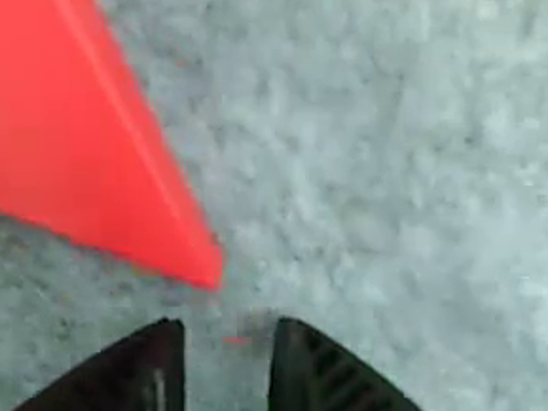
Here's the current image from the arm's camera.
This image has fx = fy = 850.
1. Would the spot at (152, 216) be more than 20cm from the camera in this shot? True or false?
false
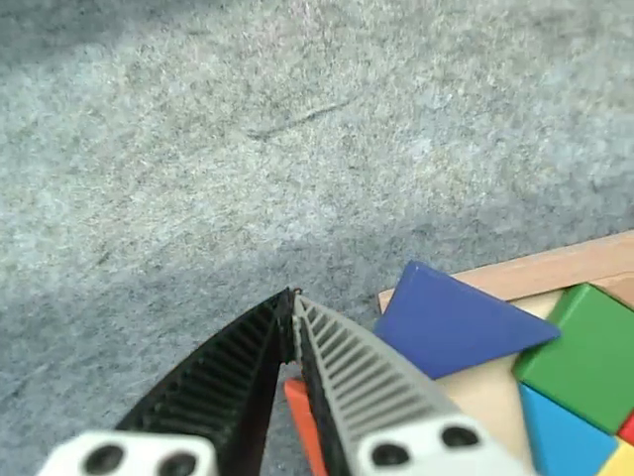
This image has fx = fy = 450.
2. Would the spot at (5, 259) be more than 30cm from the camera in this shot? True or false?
false
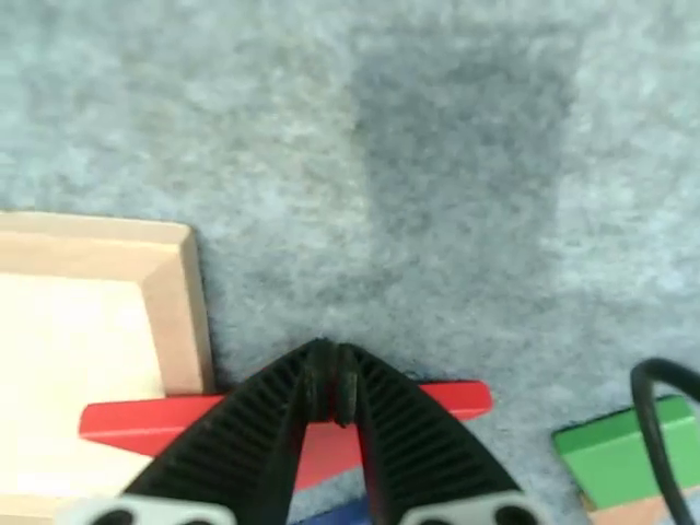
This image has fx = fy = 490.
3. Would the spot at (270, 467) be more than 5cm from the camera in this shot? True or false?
true
